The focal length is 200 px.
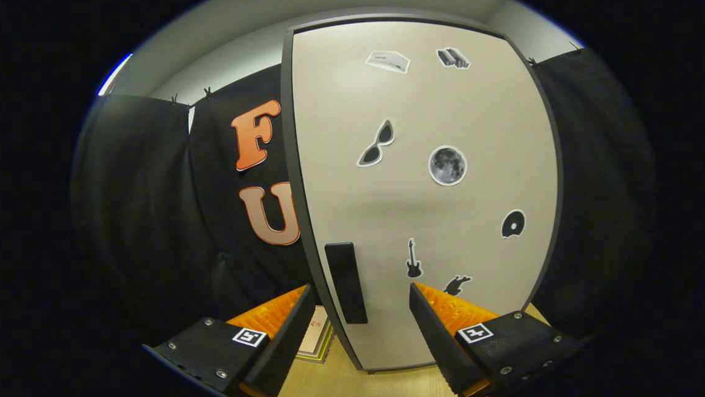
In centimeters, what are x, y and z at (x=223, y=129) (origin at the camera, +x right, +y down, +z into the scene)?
(-59.7, -36.4, 74.3)

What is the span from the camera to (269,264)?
31.77 inches

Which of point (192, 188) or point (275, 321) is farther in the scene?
point (192, 188)

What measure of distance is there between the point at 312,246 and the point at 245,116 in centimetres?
78.2

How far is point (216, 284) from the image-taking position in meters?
0.693

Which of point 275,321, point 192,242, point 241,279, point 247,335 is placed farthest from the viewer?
point 241,279

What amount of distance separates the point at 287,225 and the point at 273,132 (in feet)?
1.351

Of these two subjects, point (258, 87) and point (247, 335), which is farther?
point (258, 87)

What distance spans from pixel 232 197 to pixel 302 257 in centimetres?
42.7

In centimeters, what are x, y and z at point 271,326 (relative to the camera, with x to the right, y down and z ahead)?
(-4.5, 7.8, 8.2)

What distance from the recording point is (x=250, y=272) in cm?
80.7

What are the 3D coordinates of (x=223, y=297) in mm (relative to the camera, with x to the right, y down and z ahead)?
(-614, 520, 692)

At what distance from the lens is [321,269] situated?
23.3cm

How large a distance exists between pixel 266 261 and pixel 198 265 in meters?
0.345

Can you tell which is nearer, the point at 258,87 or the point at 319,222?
the point at 319,222

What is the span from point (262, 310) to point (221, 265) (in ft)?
2.948

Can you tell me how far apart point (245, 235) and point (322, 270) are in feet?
2.387

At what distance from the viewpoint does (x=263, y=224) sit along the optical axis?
76.6 cm

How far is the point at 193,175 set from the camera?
29.50 inches

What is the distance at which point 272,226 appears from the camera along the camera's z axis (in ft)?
2.488

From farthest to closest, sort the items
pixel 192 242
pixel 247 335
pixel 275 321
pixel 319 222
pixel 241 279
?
pixel 241 279 → pixel 192 242 → pixel 319 222 → pixel 275 321 → pixel 247 335

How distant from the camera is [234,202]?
2.565ft

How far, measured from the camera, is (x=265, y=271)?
82.7cm
